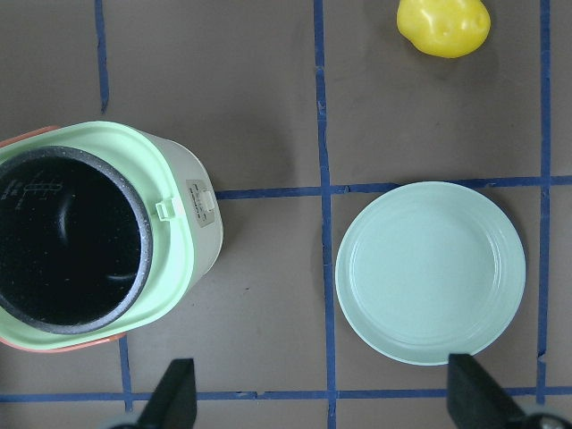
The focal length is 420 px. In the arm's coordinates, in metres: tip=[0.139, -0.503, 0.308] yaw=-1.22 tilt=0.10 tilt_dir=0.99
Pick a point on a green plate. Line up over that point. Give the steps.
Green plate: at (432, 265)
Where the gripper would land: (316, 256)
Error right in the picture ≈ 0.129 m
Error up in the picture ≈ -0.012 m
Picture right, in the arm's axes = (cos(yaw), sin(yaw)) = (cos(-1.22), sin(-1.22)) = (0.344, -0.939)
Picture up, in the arm's axes = (-sin(yaw), cos(yaw)) = (0.939, 0.344)
Move = error right × picture right + error up × picture up = 0.129 × (0.344, -0.939) + (-0.012) × (0.939, 0.344) = (0.033, -0.125) m
Target = tip + move = (0.139, -0.503) + (0.033, -0.125) = (0.172, -0.628) m
Distance to move = √(0.033² + (-0.125)²) = 0.129 m
Lined up already (within 0.02 m)? 0.129 ≥ 0.02, so no
